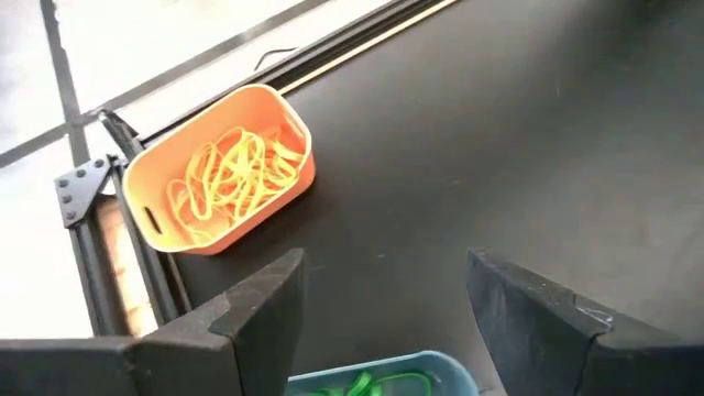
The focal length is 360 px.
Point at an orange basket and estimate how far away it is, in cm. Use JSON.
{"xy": [255, 109], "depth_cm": 33.4}
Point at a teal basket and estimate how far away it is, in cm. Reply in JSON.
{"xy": [446, 380], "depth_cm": 25.3}
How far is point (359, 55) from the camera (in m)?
0.392
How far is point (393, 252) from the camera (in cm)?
31.2
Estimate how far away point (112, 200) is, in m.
0.367
